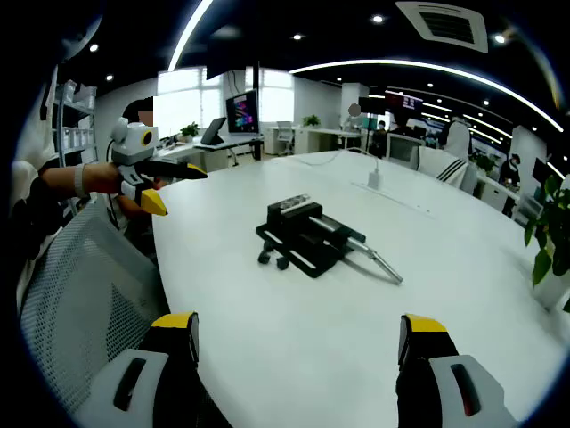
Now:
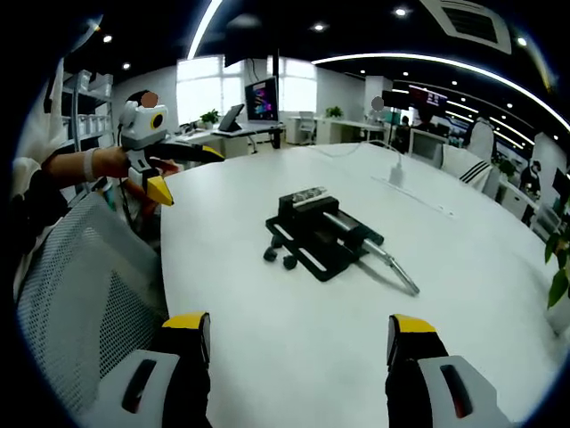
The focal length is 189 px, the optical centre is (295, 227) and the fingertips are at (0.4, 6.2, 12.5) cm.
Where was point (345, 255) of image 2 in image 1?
[332, 253]
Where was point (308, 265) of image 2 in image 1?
[299, 264]
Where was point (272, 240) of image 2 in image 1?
[263, 245]
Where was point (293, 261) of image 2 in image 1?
[285, 262]
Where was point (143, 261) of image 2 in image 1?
[142, 271]
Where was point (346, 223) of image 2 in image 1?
[330, 225]
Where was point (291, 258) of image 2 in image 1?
[283, 259]
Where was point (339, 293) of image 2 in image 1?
[329, 289]
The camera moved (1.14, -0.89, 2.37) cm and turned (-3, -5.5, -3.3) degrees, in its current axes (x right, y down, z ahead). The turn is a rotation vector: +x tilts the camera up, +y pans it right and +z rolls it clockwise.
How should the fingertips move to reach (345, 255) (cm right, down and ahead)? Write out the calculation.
Match in image 1: (332, 253)
Lens distortion: small
With the camera's turn undone = (332, 253) rotated by (3, 5.5, 3.3) degrees = (350, 246)
Disparity in y = 246 − 255 = -9 px, too small to triangulate
Estimated depth ≈ 22.8 cm
Right of the camera ≈ 6.2 cm
Down from the camera ≈ 3.5 cm
From the fingertips = (right, down, depth) − fingertips = (6.2, 3.5, 22.8) − (0.4, 6.2, 12.5) = (5.8, -2.7, 10.3) cm
If I closed now, would that point be between the fingertips? no
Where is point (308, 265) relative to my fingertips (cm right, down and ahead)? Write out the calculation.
Match in image 1: (299, 264)
Lens distortion: small
With the camera's turn undone = (299, 264) rotated by (3, 5.5, 3.3) degrees = (315, 255)
Disparity in y = 255 − 265 = -10 px
Pixels from centre = 255 − 227 = 28 px
Depth = (focal length × move down − pixels from centre × move ahead) ÷ disparity = (189 × (-0.89) − 28 × 2.37) ÷ (-10) = (-168.21 − 66.36) ÷ (-10) = -234.57 ÷ (-10) = 23.5 cm
Right of the camera = (x − centre x) × depth ÷ focal length = (308 − 295) × 23.5 ÷ 189 = 1.6 cm
Down from the camera = (y − centre y) × depth ÷ focal length = (265 − 227) × 23.5 ÷ 189 = 4.7 cm
From the fingertips = (right, down, depth) − fingertips = (1.6, 4.7, 23.5) − (0.4, 6.2, 12.5) = (1.2, -1.5, 11.0) cm
If I closed now, would that point be between the fingertips? no
